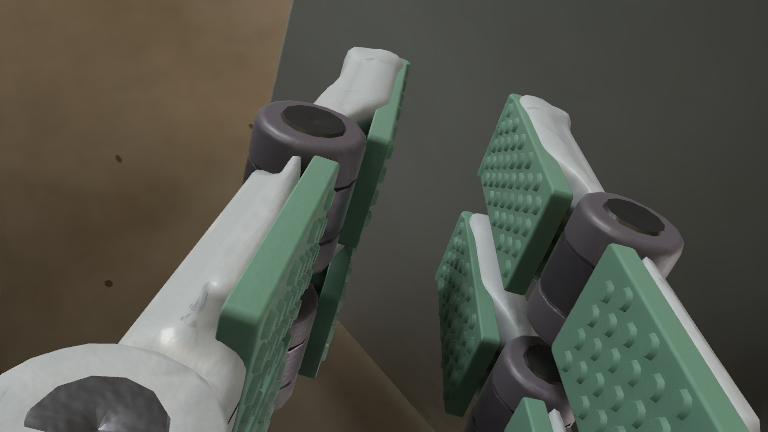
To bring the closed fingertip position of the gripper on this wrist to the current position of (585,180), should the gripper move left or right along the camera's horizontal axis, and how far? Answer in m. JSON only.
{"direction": "right", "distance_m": 0.024}

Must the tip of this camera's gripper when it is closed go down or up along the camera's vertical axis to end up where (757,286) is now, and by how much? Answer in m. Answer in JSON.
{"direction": "down", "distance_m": 0.026}

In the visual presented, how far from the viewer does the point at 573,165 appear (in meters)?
0.103

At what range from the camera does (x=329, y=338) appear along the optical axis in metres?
0.113

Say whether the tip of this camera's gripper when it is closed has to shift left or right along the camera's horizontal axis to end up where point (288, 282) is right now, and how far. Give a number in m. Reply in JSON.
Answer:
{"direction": "left", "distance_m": 0.017}

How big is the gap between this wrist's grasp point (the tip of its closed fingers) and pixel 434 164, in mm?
214

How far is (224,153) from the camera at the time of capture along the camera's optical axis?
77.9 cm

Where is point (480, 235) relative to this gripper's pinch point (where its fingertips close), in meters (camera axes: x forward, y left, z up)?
(0.009, -0.013, -0.004)

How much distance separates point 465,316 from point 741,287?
16.4cm

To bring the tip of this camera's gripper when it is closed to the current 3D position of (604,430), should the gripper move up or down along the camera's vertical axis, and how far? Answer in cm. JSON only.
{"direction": "down", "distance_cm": 2.6}

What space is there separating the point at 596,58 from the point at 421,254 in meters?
0.232

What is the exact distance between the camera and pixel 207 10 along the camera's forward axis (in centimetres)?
82.8

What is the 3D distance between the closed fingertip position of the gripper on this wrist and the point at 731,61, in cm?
11.6

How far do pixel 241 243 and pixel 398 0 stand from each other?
237mm

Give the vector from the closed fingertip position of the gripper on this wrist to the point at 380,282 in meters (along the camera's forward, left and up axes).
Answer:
(0.397, 0.011, -0.056)

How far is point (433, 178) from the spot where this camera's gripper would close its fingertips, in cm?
22.4

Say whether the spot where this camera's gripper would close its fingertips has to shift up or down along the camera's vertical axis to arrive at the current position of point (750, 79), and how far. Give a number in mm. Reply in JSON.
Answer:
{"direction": "up", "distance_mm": 39}

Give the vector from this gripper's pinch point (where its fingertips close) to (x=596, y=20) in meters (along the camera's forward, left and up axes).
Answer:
(0.078, -0.062, 0.064)

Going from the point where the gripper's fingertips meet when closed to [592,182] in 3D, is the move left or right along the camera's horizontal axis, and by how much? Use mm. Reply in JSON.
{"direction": "right", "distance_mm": 26}

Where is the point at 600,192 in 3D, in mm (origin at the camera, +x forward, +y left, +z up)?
(96, -33, 4)
